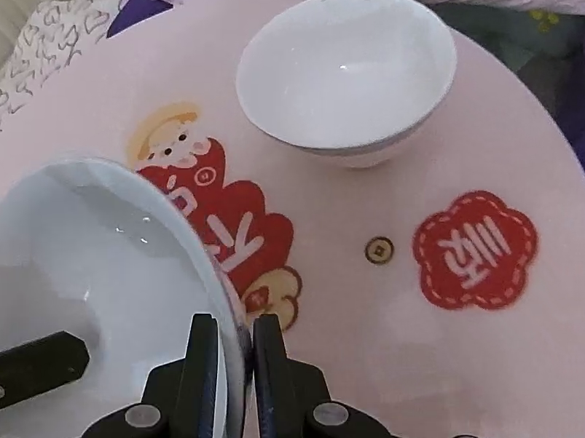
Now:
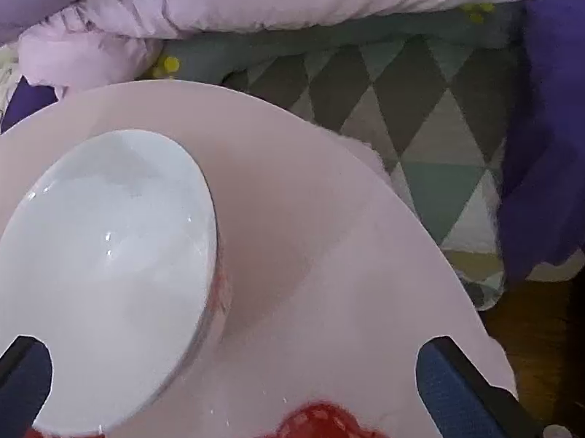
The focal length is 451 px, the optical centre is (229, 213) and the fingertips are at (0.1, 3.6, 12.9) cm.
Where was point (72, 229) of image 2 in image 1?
[309, 54]
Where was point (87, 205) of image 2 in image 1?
[325, 36]
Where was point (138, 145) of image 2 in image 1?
[378, 2]
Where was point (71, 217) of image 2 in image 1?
[312, 42]
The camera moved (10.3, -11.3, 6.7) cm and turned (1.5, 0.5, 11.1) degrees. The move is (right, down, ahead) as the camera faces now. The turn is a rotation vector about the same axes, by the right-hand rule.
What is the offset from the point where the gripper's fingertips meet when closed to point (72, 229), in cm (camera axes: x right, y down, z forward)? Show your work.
In image 1: (309, 54)
Lens distortion: small
With the camera's turn undone = (309, 54) rotated by (-1.5, -0.5, -11.1) degrees = (274, 55)
Parallax in x = 274 − 72 = 202 px
Pixels from centre = 274 − 229 = 45 px
Depth = (focal length × move right − pixels from centre × move ahead) / parallax = (451 × 10.3 − 45 × 6.7) / 202 = (4645.3 − 301.5) / 202 = 4343.8 / 202 = 21.5 cm
Right of the camera ≈ -7.8 cm
Down from the camera ≈ 0.8 cm
From the fingertips = (right, down, depth) − fingertips = (-7.8, 0.8, 21.5) − (0.1, 3.6, 12.9) = (-7.9, -2.8, 8.6) cm
Would closing now pinch that exact spot? no
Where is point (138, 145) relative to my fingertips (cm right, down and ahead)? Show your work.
In image 1: (378, 2)
Lens distortion: too large to triangulate
Depth by eye ≈ 18.4 cm
Right of the camera ≈ -3.8 cm
Down from the camera ≈ -2.9 cm
From the fingertips = (right, down, depth) − fingertips = (-3.8, -2.9, 18.4) − (0.1, 3.6, 12.9) = (-3.9, -6.5, 5.5) cm
Would closing now pinch that exact spot? no
